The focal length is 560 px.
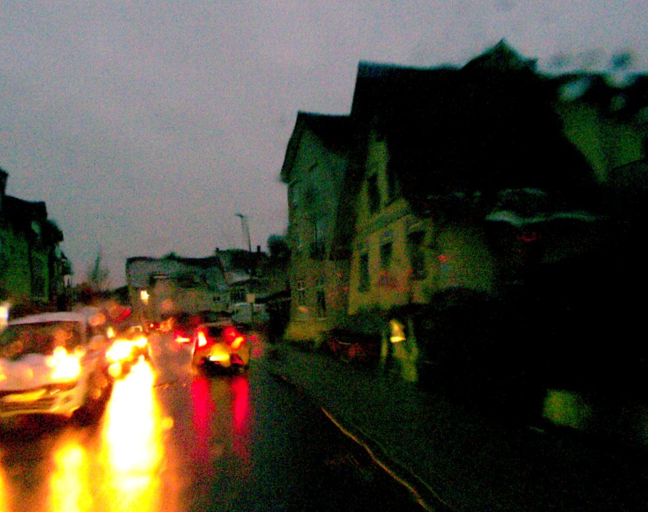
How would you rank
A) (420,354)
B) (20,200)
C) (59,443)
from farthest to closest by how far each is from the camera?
1. (20,200)
2. (420,354)
3. (59,443)

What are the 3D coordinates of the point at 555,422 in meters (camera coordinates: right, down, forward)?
(2.81, 2.06, 7.28)

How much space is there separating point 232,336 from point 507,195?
8107 mm

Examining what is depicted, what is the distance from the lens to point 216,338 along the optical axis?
51.1 ft

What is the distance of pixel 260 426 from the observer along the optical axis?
7.52 meters

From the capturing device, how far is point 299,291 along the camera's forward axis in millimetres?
34758

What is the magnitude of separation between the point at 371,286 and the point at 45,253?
90.3ft

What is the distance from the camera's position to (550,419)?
738 centimetres

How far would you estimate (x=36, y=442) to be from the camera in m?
7.62

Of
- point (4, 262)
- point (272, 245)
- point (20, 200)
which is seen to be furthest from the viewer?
point (272, 245)

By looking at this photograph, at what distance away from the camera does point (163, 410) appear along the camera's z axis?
8788 millimetres

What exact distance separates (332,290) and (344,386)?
17068mm

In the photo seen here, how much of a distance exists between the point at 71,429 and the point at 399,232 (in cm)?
1153

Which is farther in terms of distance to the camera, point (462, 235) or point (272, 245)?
point (272, 245)

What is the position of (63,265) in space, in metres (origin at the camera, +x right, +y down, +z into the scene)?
(-25.52, 0.82, 51.51)

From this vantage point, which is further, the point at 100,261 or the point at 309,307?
the point at 100,261

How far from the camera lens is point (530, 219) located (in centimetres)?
1383

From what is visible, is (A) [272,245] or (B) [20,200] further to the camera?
(A) [272,245]

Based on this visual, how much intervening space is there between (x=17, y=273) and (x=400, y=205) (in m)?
23.0

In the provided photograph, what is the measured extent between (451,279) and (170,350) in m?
7.73

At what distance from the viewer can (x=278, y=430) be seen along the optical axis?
747cm

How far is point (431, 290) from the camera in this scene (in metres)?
15.1

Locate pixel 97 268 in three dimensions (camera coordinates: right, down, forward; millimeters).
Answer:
(-19538, 942, 45632)
